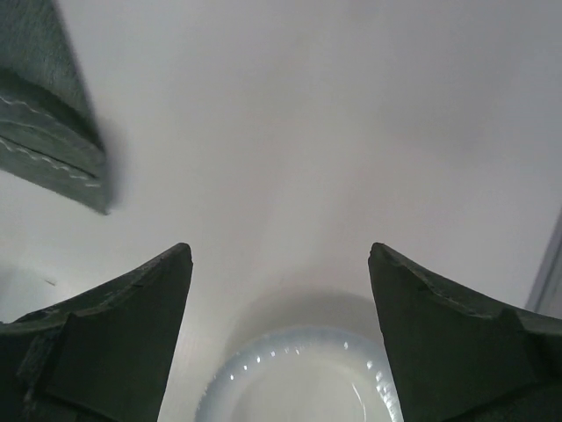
(1) In this photo, does the white bowl @ column 299, row 377 lie less than 140 mm from the point the shot was taken from?
Solution: No
(2) Compute the depth of the point at column 162, row 301 in camera coordinates. Roughly is fine. Tell me briefly.
Solution: Roughly 111 mm from the viewpoint.
(3) How far back from the lens is the point at column 378, row 166? Roughly is fine. Tell me briefly.
Solution: Close to 331 mm.
(4) Straight-line distance, the white bowl @ column 299, row 377 to the point at column 439, row 41? Roughly is fine. Tell me briefly.
Solution: Around 349 mm.
(5) Which of the point at column 439, row 41 and the point at column 441, row 367 is at the greater distance from the camera? Tell me briefly.
Solution: It would be the point at column 439, row 41.
(6) Is the distance from the camera to the point at column 189, row 321 greater than the distance to the point at column 97, row 374?
Solution: Yes
(7) Give the depth of the point at column 24, row 286 relative to the camera. Roughly is fine. Tell me briefly.
Solution: That's 325 mm.
